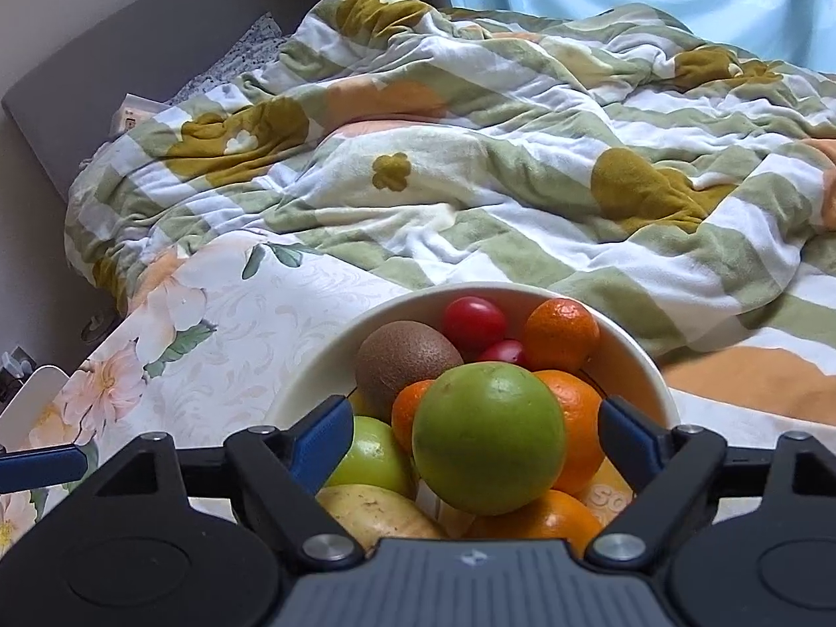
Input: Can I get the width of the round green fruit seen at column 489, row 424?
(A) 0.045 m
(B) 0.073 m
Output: (A) 0.045 m
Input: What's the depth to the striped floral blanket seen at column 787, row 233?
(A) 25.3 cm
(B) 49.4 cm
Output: (B) 49.4 cm
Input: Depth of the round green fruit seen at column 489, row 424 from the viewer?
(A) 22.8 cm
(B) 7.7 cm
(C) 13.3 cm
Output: (C) 13.3 cm
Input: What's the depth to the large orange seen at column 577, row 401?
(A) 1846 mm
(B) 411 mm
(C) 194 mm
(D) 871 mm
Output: (C) 194 mm
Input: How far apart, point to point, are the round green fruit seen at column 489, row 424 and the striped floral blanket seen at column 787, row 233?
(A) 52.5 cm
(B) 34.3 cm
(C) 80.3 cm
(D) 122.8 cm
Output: (A) 52.5 cm
